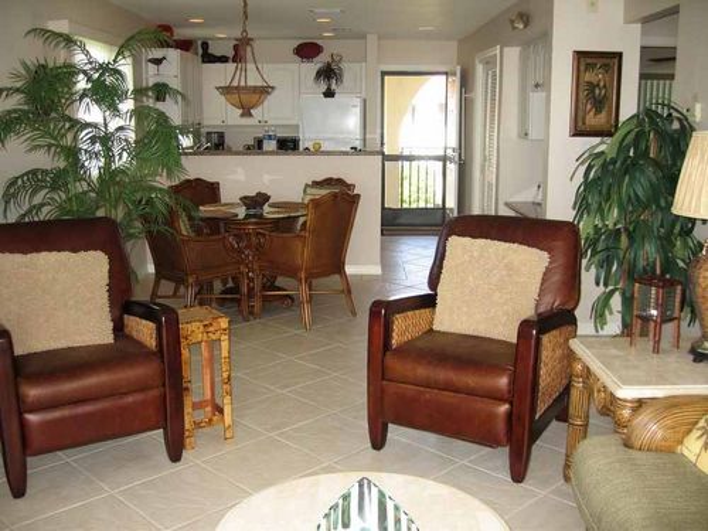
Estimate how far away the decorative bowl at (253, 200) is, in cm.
557.0
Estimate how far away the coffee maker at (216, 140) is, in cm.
944.5
